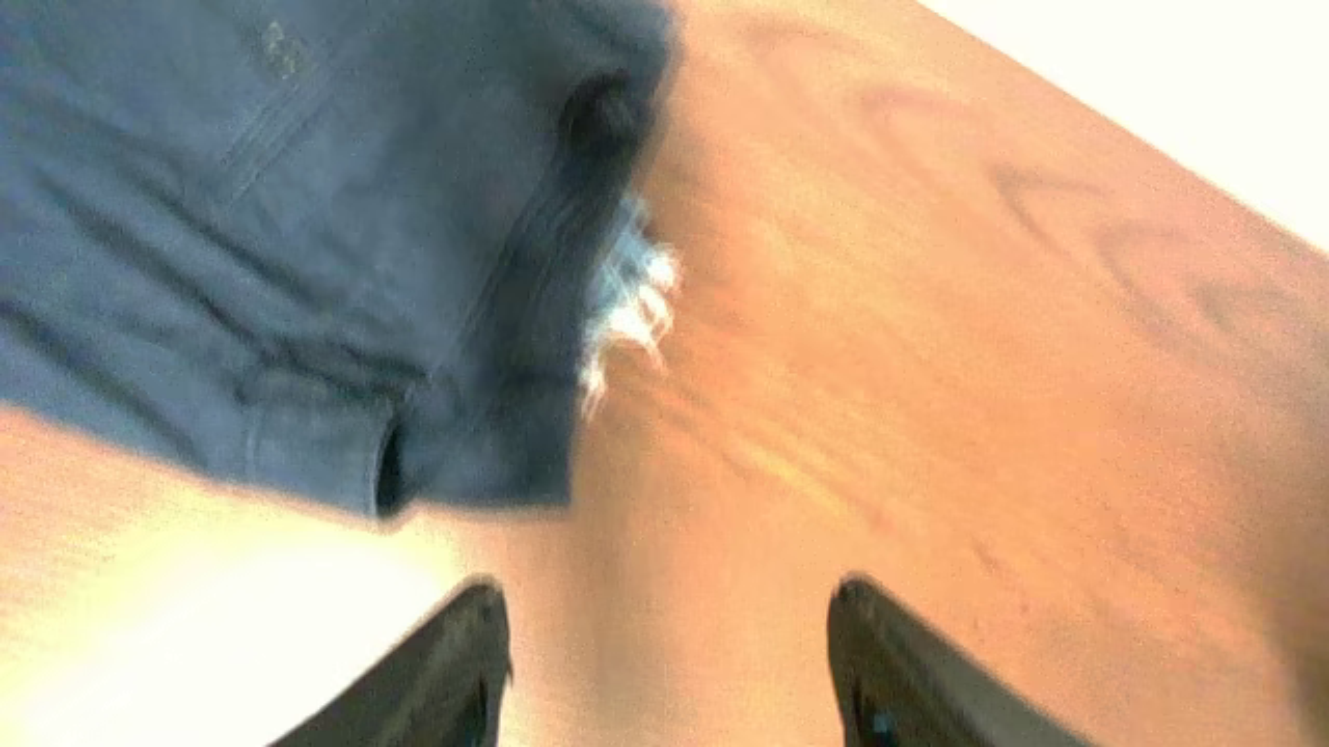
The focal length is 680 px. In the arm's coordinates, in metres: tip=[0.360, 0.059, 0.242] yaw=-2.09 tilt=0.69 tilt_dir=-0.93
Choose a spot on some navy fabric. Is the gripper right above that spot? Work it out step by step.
Navy fabric: pixel (316, 177)
Where the gripper would land: (503, 522)
Error right in the picture ≈ -0.084 m
Error up in the picture ≈ 0.135 m
Picture right, in the arm's axes = (cos(yaw), sin(yaw)) = (cos(-2.09), sin(-2.09)) = (-0.496, -0.868)
Picture up, in the arm's axes = (-sin(yaw), cos(yaw)) = (0.868, -0.496)
Move = error right × picture right + error up × picture up = -0.084 × (-0.496, -0.868) + 0.135 × (0.868, -0.496) = (0.159, 0.006) m
New position = tip + move = (0.360, 0.059) + (0.159, 0.006) = (0.519, 0.065) m
Distance to move = √(0.159² + 0.006²) = 0.159 m
Lined up (within 0.02 m)? 0.159 ≥ 0.02, so no
